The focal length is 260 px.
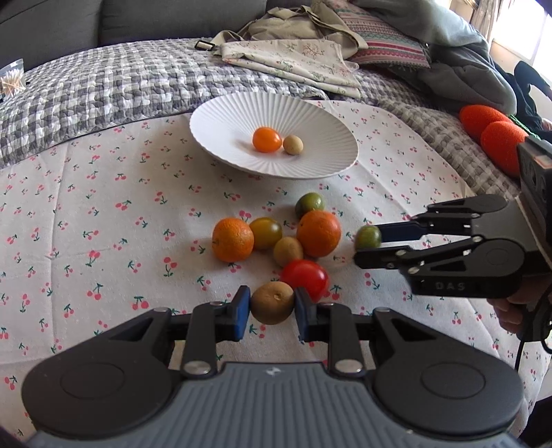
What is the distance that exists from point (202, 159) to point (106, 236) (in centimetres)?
14.6

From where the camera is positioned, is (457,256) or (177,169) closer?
(457,256)

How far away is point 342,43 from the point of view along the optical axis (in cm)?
53.3

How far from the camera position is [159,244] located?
21.5 centimetres

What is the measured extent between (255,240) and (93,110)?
0.325 meters

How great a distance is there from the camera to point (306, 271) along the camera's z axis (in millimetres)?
191

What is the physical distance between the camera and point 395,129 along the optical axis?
17.04 inches

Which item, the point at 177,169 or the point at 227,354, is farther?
the point at 177,169

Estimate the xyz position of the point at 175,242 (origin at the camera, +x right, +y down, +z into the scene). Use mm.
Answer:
(-87, 9, 218)

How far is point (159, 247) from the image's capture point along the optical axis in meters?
0.213

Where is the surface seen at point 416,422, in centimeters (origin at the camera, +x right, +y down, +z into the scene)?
(3.0, 4.1, 3.6)

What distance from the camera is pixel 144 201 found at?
0.241m

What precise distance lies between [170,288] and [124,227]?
83 millimetres

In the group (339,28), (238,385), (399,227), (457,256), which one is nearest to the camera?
(238,385)

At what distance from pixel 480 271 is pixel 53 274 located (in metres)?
0.334

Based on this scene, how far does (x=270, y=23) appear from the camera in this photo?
1.926 feet

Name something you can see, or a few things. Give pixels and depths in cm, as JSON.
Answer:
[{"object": "red tomato", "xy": [304, 277], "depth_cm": 18.9}, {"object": "brown kiwi-like fruit", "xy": [271, 302], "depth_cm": 13.2}, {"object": "cherry-print cloth", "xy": [103, 221], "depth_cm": 21.7}, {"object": "white plate", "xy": [220, 114], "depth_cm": 32.2}]

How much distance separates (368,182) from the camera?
13.00 inches
